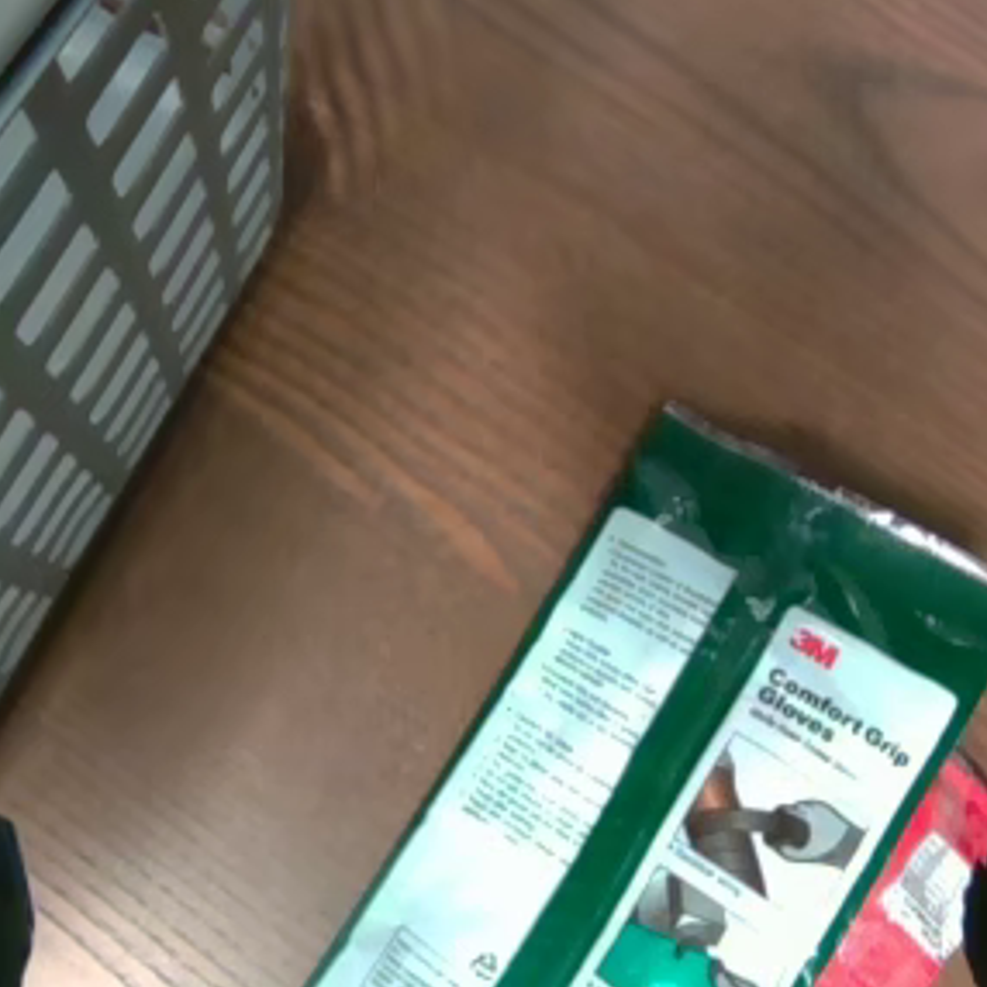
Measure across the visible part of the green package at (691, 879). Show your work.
True size ≈ 13.3 cm
Edges: (463, 742), (824, 959)
Apparent size = √((824 − 463)² + (959 − 742)²) = 421 px
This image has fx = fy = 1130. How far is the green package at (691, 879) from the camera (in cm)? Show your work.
Depth = focal length × true size ÷ apparent size = 1130 × 13.3 ÷ 421 = 35.7 cm
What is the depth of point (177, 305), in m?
0.321
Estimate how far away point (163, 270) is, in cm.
29.2
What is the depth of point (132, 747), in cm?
38.7
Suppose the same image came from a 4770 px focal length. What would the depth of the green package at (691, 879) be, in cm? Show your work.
Depth = focal length × true size ÷ apparent size = 4770 × 13.3 ÷ 421 = 150.7 cm
